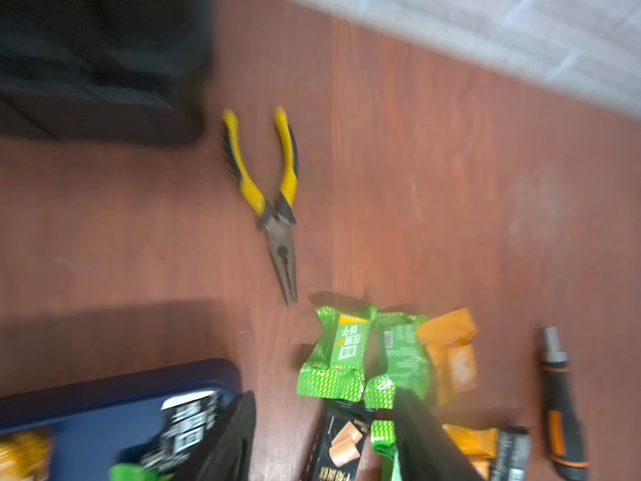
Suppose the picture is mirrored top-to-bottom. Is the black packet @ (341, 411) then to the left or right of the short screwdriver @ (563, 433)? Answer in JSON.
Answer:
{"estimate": "left"}
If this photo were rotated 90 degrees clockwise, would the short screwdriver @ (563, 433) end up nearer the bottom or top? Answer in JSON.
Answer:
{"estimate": "bottom"}
